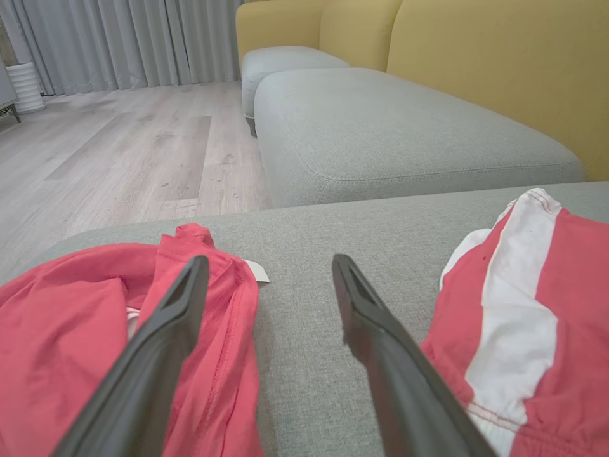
Camera distance of the spot at pixel (349, 129)? A rough figure will do.
Answer:
roughly 65 cm
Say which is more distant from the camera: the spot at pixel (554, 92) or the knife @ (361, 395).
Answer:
not in frame
Estimate depth: the wooden floor @ (55, 159). A rough figure will do.
Answer:
roughly 149 cm
